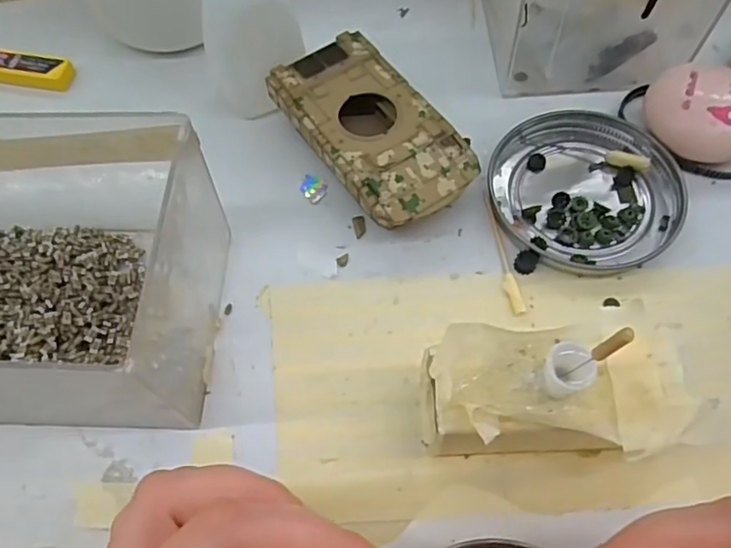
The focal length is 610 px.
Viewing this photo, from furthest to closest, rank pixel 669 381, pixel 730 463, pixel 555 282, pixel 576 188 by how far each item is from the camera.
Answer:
pixel 576 188 > pixel 555 282 > pixel 730 463 > pixel 669 381

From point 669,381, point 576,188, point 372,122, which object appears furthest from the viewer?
point 576,188

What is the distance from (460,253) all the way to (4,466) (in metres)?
0.189

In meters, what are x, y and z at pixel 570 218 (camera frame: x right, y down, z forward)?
(0.086, -0.023, 0.253)

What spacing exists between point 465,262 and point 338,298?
5.4 centimetres

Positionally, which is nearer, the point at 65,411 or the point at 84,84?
the point at 65,411

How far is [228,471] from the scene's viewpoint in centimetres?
15.0

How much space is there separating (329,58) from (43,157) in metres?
0.126

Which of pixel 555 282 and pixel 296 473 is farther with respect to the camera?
pixel 555 282

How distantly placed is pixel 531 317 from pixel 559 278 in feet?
0.071

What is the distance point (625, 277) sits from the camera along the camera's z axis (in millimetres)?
242

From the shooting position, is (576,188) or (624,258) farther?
(576,188)

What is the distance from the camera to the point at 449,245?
254mm

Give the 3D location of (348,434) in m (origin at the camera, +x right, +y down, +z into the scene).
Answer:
(-0.006, 0.058, 0.217)

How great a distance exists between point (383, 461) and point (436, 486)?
2.0 cm

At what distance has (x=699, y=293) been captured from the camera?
240mm

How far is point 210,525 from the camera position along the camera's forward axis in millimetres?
125

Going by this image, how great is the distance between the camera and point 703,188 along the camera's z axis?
0.859 feet

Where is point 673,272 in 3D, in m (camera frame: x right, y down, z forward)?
(0.124, -0.001, 0.244)

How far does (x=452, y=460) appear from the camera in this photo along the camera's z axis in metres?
0.212

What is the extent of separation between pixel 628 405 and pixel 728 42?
0.211 metres

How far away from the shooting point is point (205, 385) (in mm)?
227

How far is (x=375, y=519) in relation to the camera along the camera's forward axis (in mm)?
204
